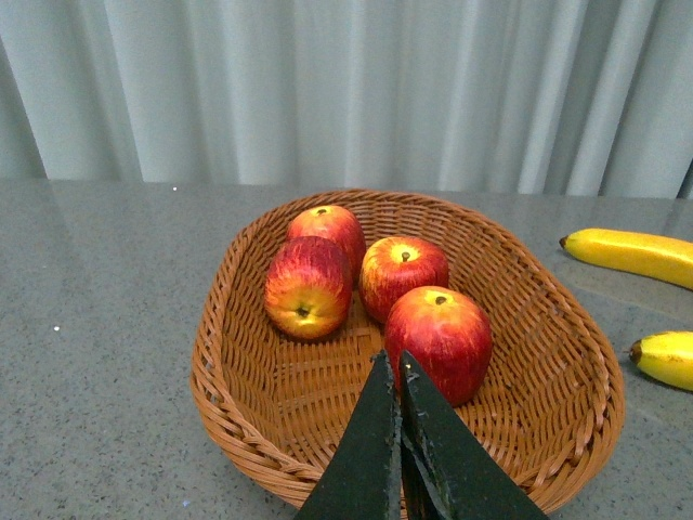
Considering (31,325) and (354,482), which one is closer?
(354,482)

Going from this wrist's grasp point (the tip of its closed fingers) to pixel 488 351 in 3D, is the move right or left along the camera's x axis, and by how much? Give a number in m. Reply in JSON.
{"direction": "right", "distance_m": 0.076}

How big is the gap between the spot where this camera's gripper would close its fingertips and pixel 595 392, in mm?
164

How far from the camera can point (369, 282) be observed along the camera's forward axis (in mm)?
326

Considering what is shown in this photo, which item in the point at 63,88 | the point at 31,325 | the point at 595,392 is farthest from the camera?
the point at 63,88

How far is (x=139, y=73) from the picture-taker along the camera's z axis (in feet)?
1.92

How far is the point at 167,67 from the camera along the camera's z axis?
600mm

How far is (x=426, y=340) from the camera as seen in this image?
24.8 cm

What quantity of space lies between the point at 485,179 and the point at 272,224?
1.338ft

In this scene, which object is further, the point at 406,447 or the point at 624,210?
the point at 624,210

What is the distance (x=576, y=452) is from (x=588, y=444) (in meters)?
0.01

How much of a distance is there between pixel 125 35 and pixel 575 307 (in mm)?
615

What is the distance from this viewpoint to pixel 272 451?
17.9 cm

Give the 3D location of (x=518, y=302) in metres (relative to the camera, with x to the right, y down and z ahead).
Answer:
(0.129, 0.027, 0.323)

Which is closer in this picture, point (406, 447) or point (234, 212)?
point (406, 447)

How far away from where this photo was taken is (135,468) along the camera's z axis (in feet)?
0.81

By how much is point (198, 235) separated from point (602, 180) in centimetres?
59.8

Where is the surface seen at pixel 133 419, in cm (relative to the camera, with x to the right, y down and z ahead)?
(-13.8, 9.9, 27.8)

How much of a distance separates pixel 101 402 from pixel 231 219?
0.30 m

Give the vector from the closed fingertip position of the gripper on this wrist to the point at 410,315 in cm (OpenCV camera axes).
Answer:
(3.0, 0.8, 15.8)

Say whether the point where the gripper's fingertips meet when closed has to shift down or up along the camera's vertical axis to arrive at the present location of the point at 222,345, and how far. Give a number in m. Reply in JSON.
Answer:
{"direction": "down", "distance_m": 0.023}

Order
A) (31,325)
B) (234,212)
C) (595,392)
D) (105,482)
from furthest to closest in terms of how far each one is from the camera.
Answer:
(234,212) → (31,325) → (105,482) → (595,392)

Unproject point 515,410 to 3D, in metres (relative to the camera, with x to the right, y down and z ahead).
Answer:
(0.106, 0.090, 0.269)

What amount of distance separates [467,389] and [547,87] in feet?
1.62

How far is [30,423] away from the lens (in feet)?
0.90

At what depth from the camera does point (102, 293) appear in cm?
40.3

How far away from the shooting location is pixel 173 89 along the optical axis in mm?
618
